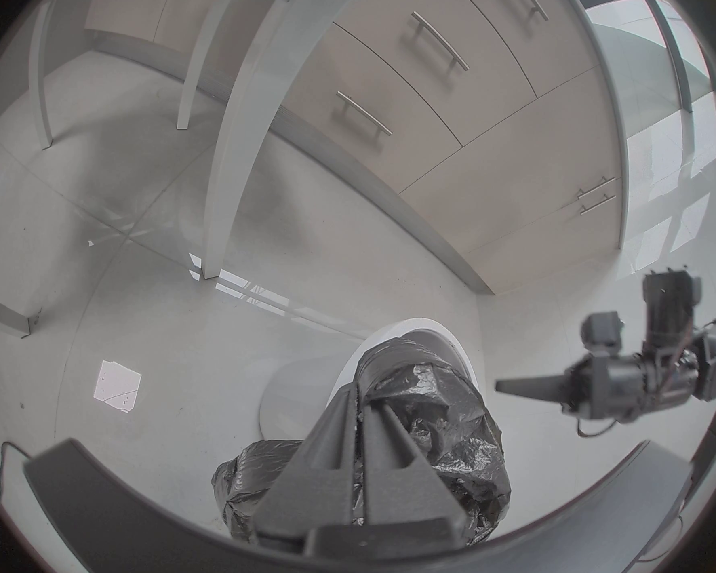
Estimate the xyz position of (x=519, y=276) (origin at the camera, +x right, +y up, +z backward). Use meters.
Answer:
(0.740, 0.041, -0.815)

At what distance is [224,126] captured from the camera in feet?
0.350

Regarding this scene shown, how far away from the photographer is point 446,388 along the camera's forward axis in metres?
0.078

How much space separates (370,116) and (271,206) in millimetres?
297

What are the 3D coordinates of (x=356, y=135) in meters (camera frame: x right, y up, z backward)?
(-0.001, 0.370, -0.443)

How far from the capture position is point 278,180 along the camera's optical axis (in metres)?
0.450

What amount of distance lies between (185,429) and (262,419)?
0.386ft

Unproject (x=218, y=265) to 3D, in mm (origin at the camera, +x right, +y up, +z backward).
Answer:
(-202, 30, -266)

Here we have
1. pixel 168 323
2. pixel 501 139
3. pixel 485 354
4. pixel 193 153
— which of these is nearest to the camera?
pixel 168 323

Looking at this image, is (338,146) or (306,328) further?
(338,146)

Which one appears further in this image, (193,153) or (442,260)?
(442,260)

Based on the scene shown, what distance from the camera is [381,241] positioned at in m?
0.637

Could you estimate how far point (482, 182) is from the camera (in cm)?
49.3

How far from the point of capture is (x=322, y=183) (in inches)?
21.63

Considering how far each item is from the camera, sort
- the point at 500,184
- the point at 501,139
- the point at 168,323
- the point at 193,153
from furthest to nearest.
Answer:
the point at 500,184
the point at 501,139
the point at 193,153
the point at 168,323

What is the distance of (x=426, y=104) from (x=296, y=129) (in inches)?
13.73

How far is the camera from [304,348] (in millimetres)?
368

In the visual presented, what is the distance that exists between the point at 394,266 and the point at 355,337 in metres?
0.280

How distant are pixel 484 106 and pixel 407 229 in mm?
491

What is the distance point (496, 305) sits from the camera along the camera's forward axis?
0.948 meters

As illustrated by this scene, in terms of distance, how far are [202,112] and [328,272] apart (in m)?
0.535

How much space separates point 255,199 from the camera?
0.395 m

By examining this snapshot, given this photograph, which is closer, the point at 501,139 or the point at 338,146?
the point at 501,139
